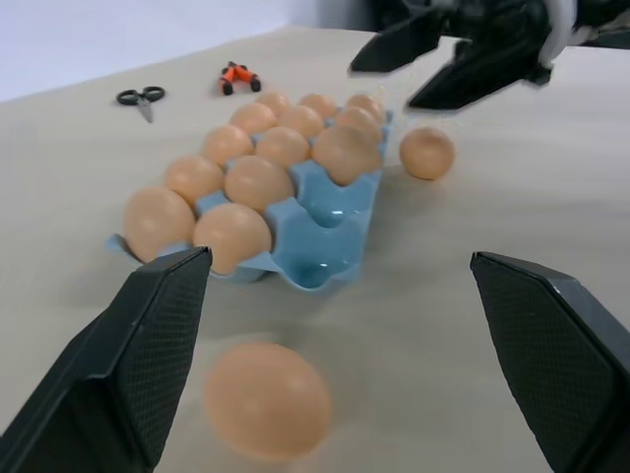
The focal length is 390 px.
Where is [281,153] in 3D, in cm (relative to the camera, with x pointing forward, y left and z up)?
(26.1, 2.2, 5.7)

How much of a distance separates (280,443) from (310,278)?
0.101 metres

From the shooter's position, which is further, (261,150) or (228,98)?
(228,98)

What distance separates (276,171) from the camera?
232 mm

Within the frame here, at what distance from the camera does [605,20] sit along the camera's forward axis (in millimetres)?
235

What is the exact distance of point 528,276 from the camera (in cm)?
7.8

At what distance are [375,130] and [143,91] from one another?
0.377 meters

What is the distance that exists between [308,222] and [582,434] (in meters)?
0.172

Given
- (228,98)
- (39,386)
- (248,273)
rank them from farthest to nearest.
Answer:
1. (228,98)
2. (248,273)
3. (39,386)

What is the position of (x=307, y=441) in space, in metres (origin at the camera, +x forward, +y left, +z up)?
(0.132, 0.002, -0.070)

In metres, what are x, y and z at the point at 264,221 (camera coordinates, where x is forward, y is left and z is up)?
(0.216, 0.028, 0.009)

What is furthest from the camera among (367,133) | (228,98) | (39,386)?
(228,98)

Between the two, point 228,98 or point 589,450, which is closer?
point 589,450

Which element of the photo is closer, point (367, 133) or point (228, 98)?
point (367, 133)

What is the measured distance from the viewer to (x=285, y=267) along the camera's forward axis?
210mm

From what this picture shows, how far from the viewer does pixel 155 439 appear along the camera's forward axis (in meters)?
0.069

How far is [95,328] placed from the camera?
0.064m

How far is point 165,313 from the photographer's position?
72 mm

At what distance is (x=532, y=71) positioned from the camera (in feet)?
0.755

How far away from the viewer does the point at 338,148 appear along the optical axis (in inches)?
10.23

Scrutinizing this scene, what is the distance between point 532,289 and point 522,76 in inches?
8.15

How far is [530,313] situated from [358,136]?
21.0 centimetres

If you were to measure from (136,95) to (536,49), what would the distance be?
0.469m
